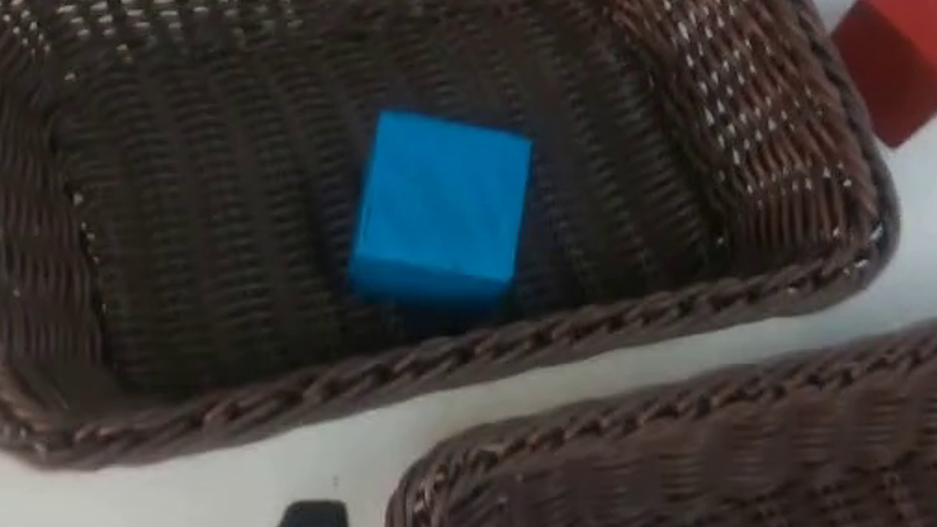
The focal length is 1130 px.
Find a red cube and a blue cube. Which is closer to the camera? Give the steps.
Red cube: pixel (908, 58), depth ~ 41.7 cm
Blue cube: pixel (440, 208), depth ~ 34.9 cm
Comparison: 34.9 < 41.7
Closer: blue cube
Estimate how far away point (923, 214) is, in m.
0.442
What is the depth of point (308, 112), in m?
0.417
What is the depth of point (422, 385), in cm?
32.5
